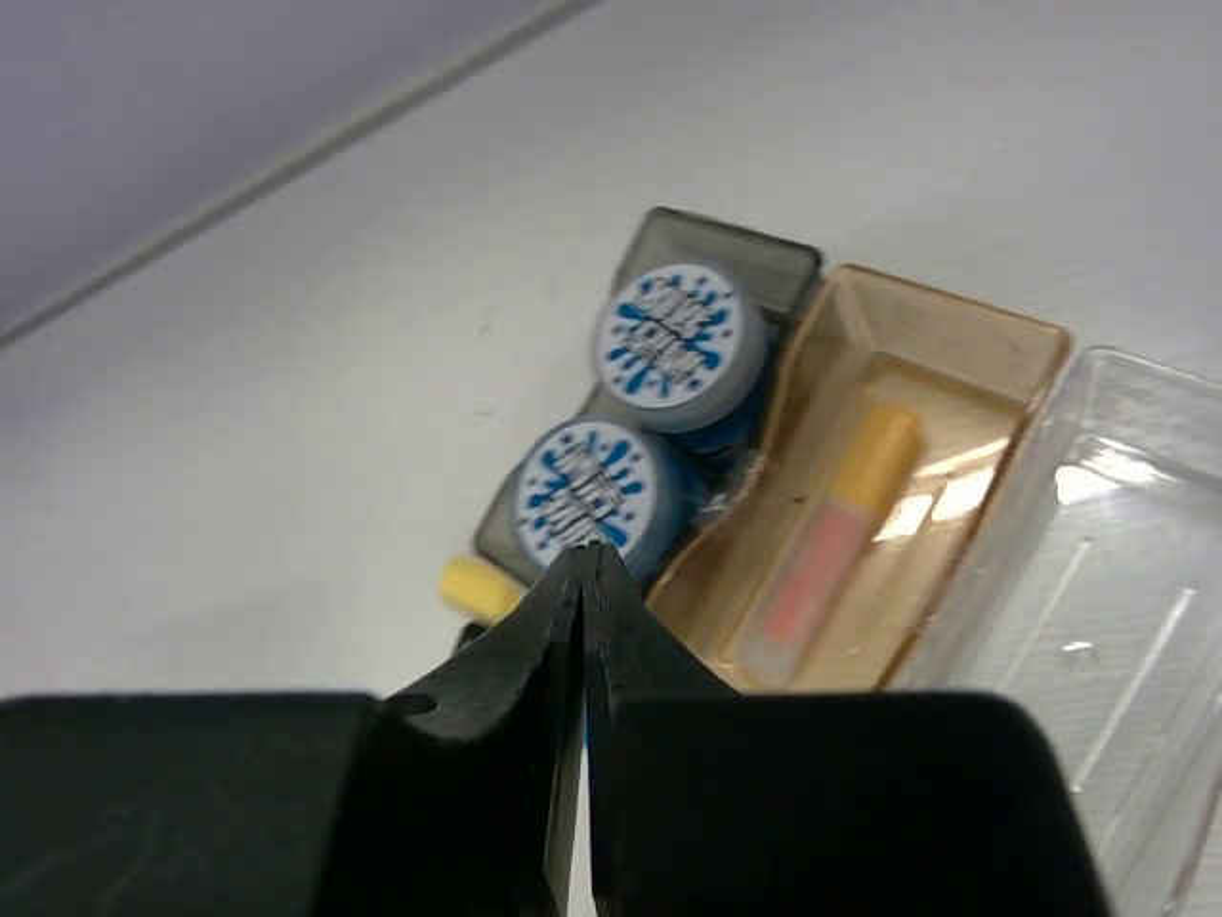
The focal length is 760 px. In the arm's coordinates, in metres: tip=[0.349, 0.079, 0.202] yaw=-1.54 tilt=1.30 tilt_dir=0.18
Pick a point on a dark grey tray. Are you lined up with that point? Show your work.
Dark grey tray: at (774, 258)
Going straight down, the gripper lands at: (813, 658)
Gap right in the image ~ 0.018 m (measured in the arm's xy plane; from this camera angle, the point appears left of the landing spot)
Gap up in the image ~ 0.132 m
Image right, in the arm's axes = (cos(yaw), sin(yaw)) = (cos(-1.54), sin(-1.54)) = (0.031, -1.000)
Image up, in the arm's axes = (-sin(yaw), cos(yaw)) = (1.000, 0.031)
Move = gap right * image right + gap up * image up = 0.018 * (0.031, -1.000) + 0.132 * (1.000, 0.031) = (0.133, -0.014) m
New position = tip + move = (0.349, 0.079) + (0.133, -0.014) = (0.482, 0.065) m
Distance to move = sqrt(0.133**2 + (-0.014)**2) = 0.134 m
Lined up (within 0.02 m)? 0.134 >= 0.02, so no
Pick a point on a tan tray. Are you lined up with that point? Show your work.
Tan tray: at (955, 325)
Going straight down, the gripper lands at: (813, 658)
Gap right in the image ~ 0.071 m
Gap up in the image ~ 0.099 m
Image right, in the arm's axes = (cos(yaw), sin(yaw)) = (cos(-1.54), sin(-1.54)) = (0.031, -1.000)
Image up, in the arm's axes = (-sin(yaw), cos(yaw)) = (1.000, 0.031)
Move = gap right * image right + gap up * image up = 0.071 * (0.031, -1.000) + 0.099 * (1.000, 0.031) = (0.101, -0.068) m
New position = tip + move = (0.349, 0.079) + (0.101, -0.068) = (0.450, 0.011) m
Distance to move = sqrt(0.101**2 + (-0.068)**2) = 0.122 m
Lined up (within 0.02 m)? 0.122 >= 0.02, so no
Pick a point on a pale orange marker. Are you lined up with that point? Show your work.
Pale orange marker: at (831, 545)
Going straight down, the gripper lands at: (813, 658)
Gap right in the image ~ 0.014 m
Gap up in the image ~ 0.039 m
Image right, in the arm's axes = (cos(yaw), sin(yaw)) = (cos(-1.54), sin(-1.54)) = (0.031, -1.000)
Image up, in the arm's axes = (-sin(yaw), cos(yaw)) = (1.000, 0.031)
Move = gap right * image right + gap up * image up = 0.014 * (0.031, -1.000) + 0.039 * (1.000, 0.031) = (0.039, -0.013) m
New position = tip + move = (0.349, 0.079) + (0.039, -0.013) = (0.388, 0.066) m
Distance to move = sqrt(0.039**2 + (-0.013)**2) = 0.041 m
Lined up (within 0.02 m)? 0.041 >= 0.02, so no
